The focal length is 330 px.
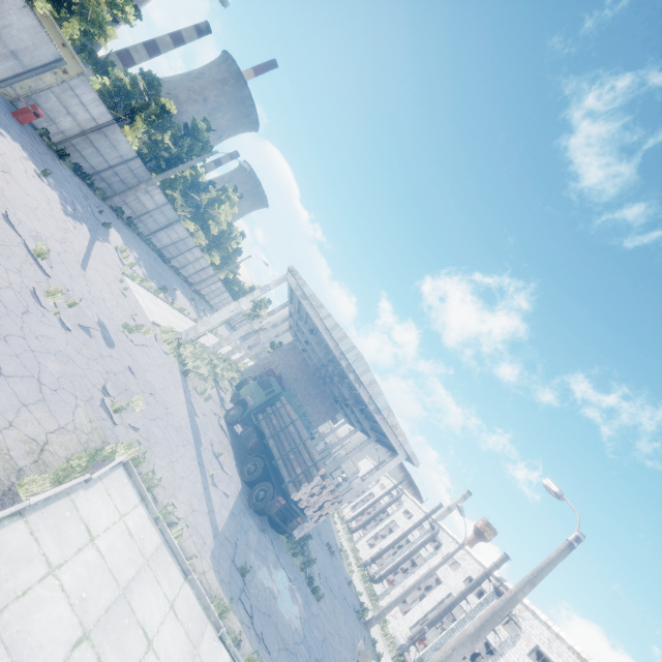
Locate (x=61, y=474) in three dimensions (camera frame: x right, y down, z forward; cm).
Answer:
(-462, 246, 568)

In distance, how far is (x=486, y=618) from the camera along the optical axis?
8711mm

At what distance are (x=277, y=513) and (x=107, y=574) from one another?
10.0 metres

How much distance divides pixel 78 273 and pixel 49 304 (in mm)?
3680

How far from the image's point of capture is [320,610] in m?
15.4

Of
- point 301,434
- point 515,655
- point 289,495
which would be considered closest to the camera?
point 289,495

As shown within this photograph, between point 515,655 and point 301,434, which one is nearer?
point 301,434

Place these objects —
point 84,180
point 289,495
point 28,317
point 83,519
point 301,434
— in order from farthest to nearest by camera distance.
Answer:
point 84,180
point 301,434
point 289,495
point 28,317
point 83,519

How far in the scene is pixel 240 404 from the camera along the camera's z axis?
66.8 ft

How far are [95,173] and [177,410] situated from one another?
18977mm

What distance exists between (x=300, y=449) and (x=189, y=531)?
7.21 meters

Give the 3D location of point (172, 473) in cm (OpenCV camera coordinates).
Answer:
(-471, 422, 982)

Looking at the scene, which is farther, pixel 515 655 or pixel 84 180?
pixel 515 655

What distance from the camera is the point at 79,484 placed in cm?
620

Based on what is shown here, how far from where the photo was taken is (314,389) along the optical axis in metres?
40.4

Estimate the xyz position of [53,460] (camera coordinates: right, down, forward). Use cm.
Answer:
(-500, 234, 596)

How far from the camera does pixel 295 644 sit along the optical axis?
10.9 m

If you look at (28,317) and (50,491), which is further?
(28,317)

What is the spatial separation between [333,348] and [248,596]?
509 inches

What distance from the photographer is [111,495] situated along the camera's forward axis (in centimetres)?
683

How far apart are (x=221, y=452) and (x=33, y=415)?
899cm

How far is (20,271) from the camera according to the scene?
8492 millimetres

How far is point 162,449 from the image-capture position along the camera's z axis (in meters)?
10.1
